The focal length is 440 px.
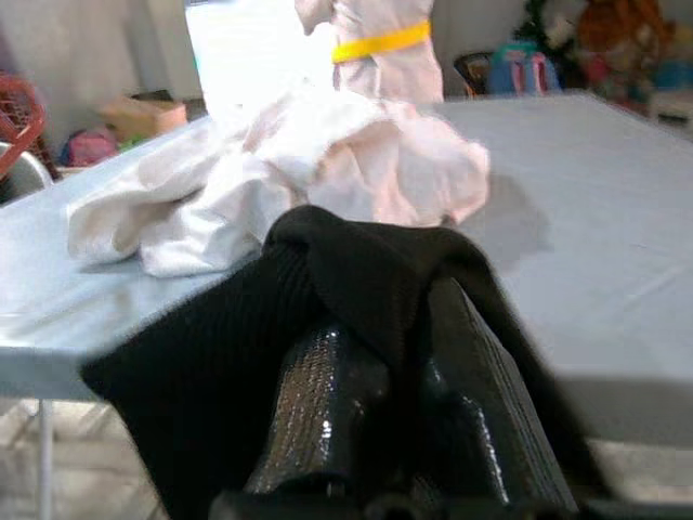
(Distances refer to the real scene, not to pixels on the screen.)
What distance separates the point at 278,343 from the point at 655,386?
187 millimetres

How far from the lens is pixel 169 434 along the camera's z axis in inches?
3.00

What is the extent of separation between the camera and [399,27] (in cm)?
104.9

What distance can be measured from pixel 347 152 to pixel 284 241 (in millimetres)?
207

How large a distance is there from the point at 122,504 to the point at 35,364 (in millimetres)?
865

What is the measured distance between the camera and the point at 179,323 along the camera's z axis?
0.234 feet

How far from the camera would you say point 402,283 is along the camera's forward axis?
0.228ft

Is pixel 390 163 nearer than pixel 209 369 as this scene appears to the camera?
No

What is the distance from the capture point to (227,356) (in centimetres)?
6.9

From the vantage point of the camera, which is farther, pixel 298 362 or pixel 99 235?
pixel 99 235

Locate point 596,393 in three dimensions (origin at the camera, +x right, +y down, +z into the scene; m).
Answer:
(0.108, 0.060, 0.191)

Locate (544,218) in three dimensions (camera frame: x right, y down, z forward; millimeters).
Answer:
(137, -25, 307)

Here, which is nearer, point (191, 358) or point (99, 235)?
point (191, 358)

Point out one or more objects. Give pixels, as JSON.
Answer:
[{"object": "black cloth", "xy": [357, 272]}]

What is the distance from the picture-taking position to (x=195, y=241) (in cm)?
29.7

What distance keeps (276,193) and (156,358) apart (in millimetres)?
208

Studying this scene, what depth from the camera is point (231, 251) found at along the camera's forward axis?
0.291m

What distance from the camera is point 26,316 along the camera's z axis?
263 millimetres
